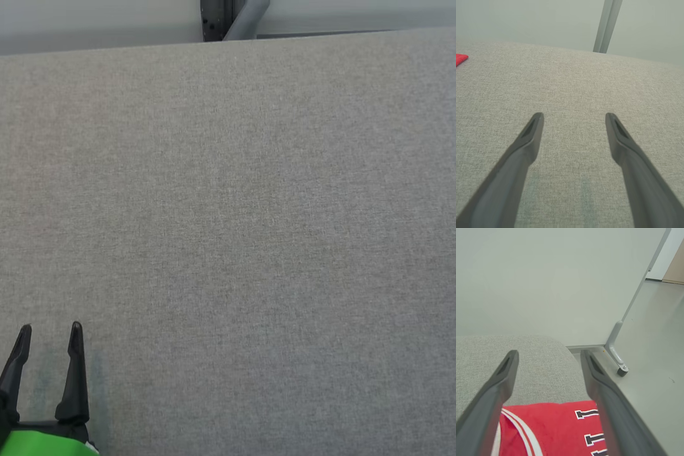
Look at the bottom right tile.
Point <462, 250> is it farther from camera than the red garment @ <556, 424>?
yes
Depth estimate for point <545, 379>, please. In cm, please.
28.9cm
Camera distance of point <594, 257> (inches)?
24.5in
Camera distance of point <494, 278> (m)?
0.520m
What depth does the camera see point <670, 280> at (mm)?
3593mm
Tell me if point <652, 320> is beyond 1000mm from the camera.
yes
